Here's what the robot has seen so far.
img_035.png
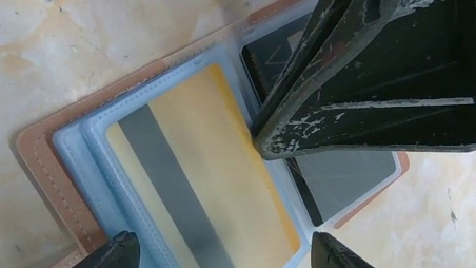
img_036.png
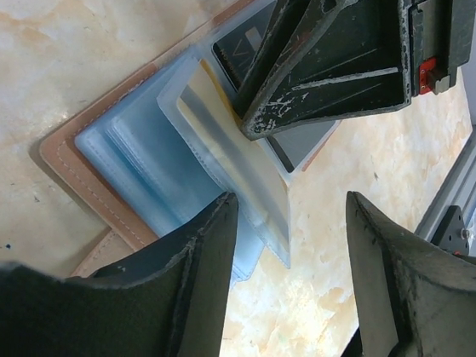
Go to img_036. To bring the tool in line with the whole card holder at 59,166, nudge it left.
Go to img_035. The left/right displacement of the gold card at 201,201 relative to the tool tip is 0.8cm to the left.
